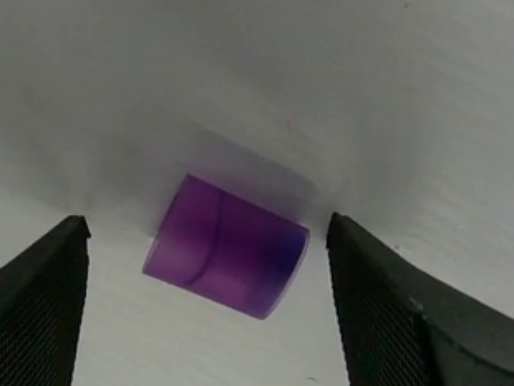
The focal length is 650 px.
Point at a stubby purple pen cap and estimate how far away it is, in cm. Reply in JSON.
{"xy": [227, 250], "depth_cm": 14.2}
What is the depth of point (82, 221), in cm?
14.4
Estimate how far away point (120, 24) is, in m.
0.137
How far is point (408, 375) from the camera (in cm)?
8.8
